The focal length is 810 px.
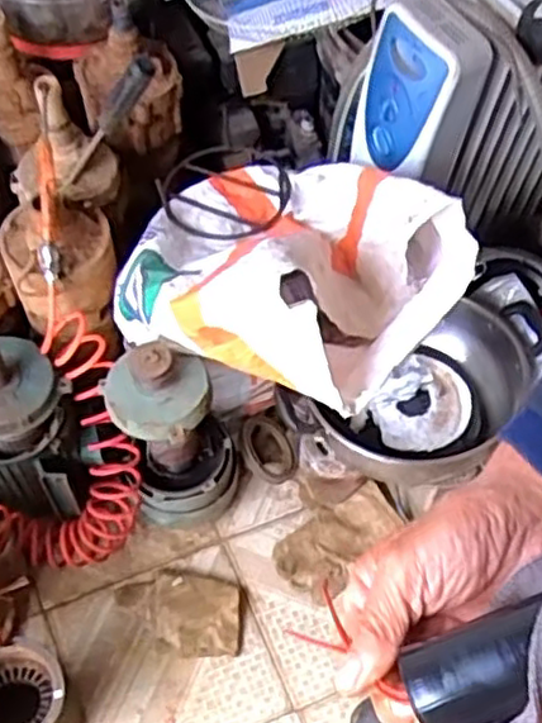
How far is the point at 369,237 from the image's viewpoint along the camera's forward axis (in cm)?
110.0

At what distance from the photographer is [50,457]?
1248 millimetres

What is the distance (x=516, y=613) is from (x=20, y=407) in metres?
0.957

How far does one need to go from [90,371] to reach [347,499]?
0.480m

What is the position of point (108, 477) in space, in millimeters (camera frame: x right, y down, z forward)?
(-255, 186, 1273)

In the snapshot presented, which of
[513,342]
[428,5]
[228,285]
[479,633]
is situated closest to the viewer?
[479,633]

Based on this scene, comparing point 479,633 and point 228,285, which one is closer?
point 479,633

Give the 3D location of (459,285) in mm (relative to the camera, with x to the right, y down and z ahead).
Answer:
(217, -84, 950)

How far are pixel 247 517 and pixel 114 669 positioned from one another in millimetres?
330

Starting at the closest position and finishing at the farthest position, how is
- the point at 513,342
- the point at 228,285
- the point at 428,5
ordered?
the point at 228,285, the point at 428,5, the point at 513,342

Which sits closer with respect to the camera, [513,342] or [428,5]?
[428,5]

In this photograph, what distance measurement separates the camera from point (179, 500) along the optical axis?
127.3 centimetres

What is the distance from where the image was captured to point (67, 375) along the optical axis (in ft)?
3.955

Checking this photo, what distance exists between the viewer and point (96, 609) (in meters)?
1.281

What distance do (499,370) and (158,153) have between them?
717 mm

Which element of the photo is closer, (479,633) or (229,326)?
(479,633)

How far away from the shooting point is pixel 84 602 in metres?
1.287

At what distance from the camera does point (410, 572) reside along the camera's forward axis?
0.345m

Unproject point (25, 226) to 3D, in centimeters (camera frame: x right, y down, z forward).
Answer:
(-35.0, -18.8, 121.5)

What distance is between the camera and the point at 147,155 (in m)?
1.505

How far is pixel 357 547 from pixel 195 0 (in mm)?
1014

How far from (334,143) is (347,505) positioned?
2.075ft

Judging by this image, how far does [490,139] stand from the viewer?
4.058 ft
